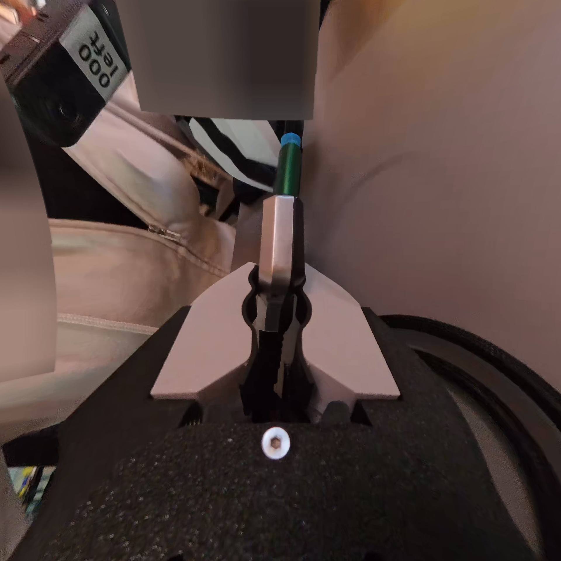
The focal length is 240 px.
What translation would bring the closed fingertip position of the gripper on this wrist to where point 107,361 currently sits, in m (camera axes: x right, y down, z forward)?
(-0.158, 0.083, 0.073)

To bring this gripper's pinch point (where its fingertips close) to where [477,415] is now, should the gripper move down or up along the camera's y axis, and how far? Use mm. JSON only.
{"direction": "down", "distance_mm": 62}

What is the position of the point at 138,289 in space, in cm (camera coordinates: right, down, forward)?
(-14.4, 0.9, 23.9)

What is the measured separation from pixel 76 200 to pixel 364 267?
10.85 inches

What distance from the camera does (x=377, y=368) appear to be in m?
0.070

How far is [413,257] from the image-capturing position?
13.0 cm

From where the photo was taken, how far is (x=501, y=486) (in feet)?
0.277

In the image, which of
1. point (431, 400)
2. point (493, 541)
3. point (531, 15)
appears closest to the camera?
point (493, 541)

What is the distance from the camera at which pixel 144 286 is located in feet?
0.795

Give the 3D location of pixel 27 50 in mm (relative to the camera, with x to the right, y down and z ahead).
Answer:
(-140, -127, 130)

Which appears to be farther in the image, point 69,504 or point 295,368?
point 295,368

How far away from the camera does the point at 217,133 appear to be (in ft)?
0.534

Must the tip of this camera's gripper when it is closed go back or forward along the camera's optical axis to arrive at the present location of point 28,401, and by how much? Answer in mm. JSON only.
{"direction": "forward", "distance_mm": 48}

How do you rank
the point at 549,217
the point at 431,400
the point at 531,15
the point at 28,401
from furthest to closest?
the point at 28,401 → the point at 531,15 → the point at 549,217 → the point at 431,400

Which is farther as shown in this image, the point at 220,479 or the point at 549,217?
the point at 549,217

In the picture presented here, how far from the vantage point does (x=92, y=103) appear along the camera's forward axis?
164 mm

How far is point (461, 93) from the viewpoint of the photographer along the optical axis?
0.135 meters

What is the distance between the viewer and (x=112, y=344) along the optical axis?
0.218 meters

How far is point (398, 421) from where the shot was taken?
0.058 m

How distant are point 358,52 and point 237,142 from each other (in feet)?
0.622

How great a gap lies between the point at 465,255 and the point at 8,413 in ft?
1.099

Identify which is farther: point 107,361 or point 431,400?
point 107,361

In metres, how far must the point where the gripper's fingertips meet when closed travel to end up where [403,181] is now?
0.096

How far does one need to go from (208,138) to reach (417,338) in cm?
18.1

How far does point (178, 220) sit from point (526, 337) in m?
0.305

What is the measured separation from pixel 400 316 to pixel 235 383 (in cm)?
9.2

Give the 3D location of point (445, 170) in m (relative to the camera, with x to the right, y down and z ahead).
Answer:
(0.091, -0.061, 0.130)
